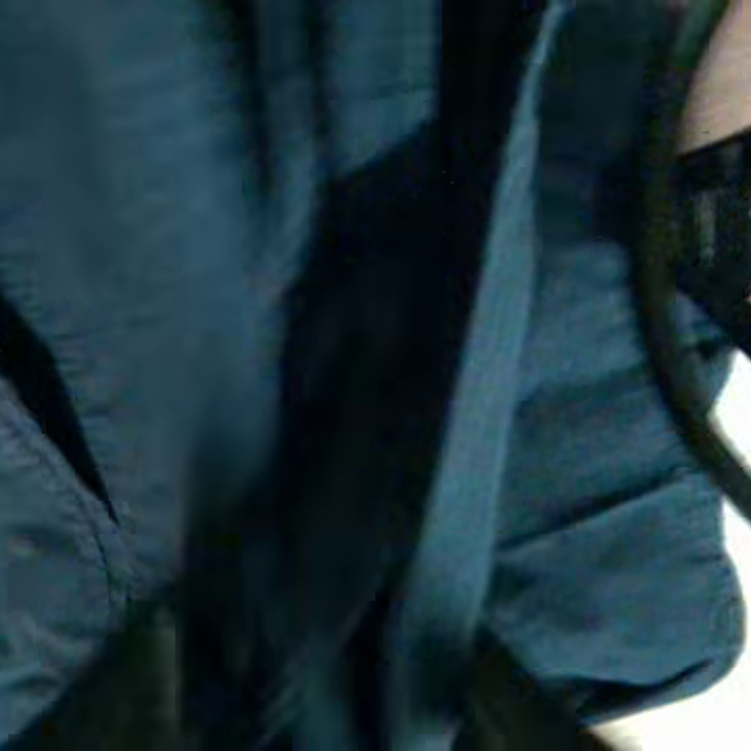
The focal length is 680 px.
whats the distance to the fabric at pixel <46, 215> from the gripper fingers
1) 0.562 m 2) 0.155 m 3) 1.070 m 4) 0.295 m
Answer: 2
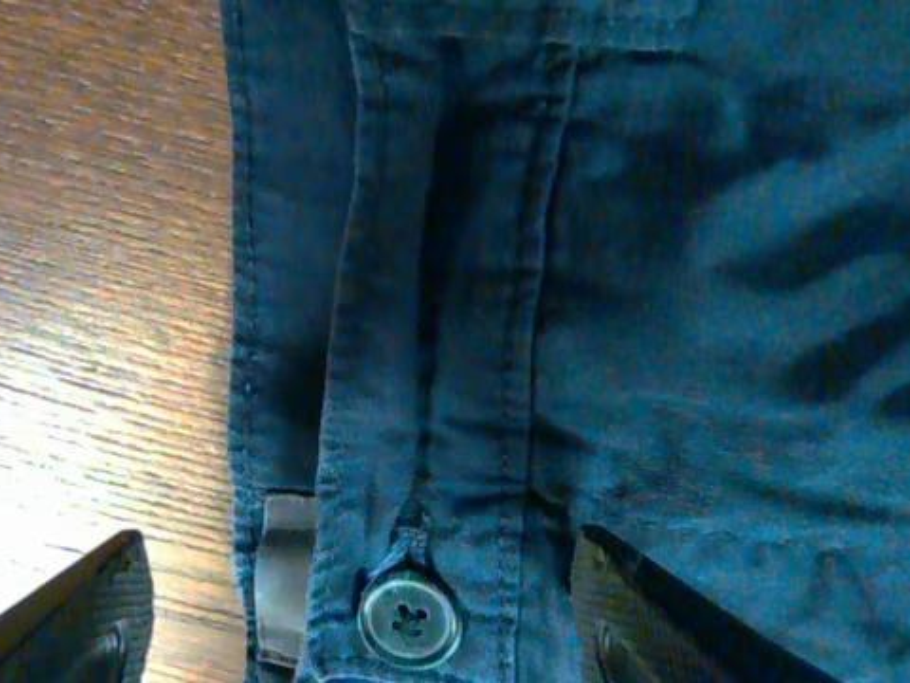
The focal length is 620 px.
whats the distance to the button at pixel <408, 623> from the gripper fingers
Answer: 0.023 m
